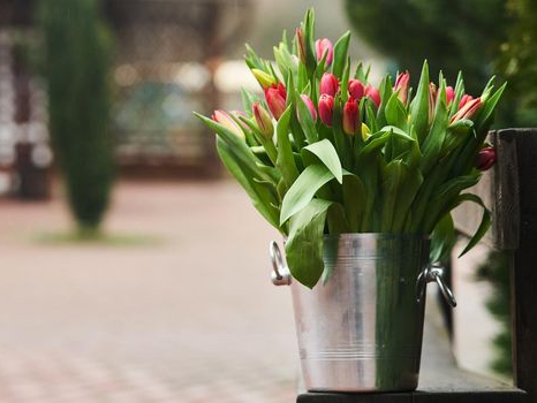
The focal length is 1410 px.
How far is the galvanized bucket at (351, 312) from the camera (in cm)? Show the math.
Opposite edges: (271, 281), (445, 281)
True size ≈ 32.1 cm
Size in the image = 445 − 271 = 174 px
Depth = focal length × true size / size in the image = 1410 × 32.1 / 174 = 260.1 cm
